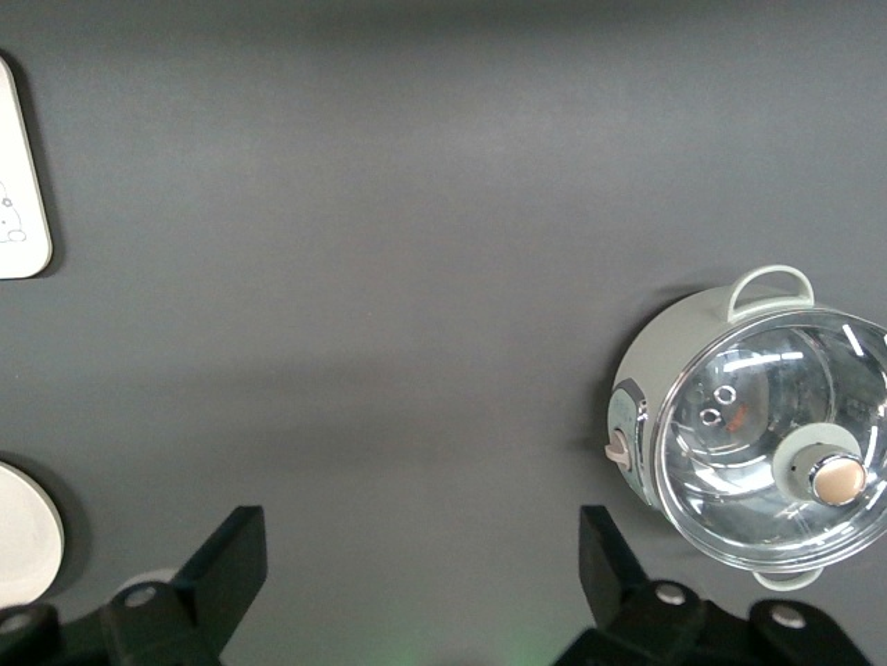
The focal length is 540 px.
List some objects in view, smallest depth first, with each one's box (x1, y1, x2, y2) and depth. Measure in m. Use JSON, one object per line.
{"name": "white electric cooking pot", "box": [606, 265, 887, 591], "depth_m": 0.492}
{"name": "white round plate", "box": [0, 462, 64, 608], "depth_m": 0.610}

